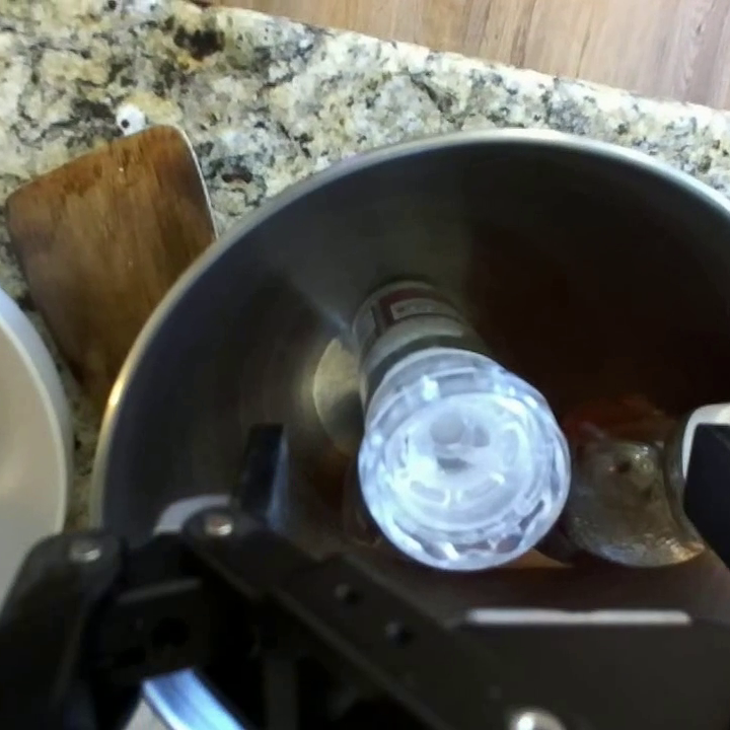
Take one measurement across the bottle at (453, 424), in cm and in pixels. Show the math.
Physical size ≈ 4.5 cm
Edge pixels: (365, 429), (555, 419)
Size in the image = √((555 − 365)² + (429 − 419)²) = 190 px
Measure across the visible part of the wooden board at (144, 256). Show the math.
Physical size ≈ 7.3 cm
Edge pixels: (37, 308), (212, 224)
Size in the image = √((212 − 37)² + (308 − 224)²) = 194 px
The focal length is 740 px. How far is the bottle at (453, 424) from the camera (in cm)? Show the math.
Distance = focal length × physical size ÷ size in the image = 740 × 4.5 ÷ 190 = 17.5 cm
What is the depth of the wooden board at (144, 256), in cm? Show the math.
Distance = focal length × physical size ÷ size in the image = 740 × 7.3 ÷ 194 = 27.8 cm
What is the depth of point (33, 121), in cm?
27.0
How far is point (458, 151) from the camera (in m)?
0.168
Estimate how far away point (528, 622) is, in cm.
9.7
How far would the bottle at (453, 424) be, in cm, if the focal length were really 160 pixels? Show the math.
Distance = focal length × physical size ÷ size in the image = 160 × 4.5 ÷ 190 = 3.8 cm
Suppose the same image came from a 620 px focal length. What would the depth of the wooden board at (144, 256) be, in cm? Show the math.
Distance = focal length × physical size ÷ size in the image = 620 × 7.3 ÷ 194 = 23.3 cm
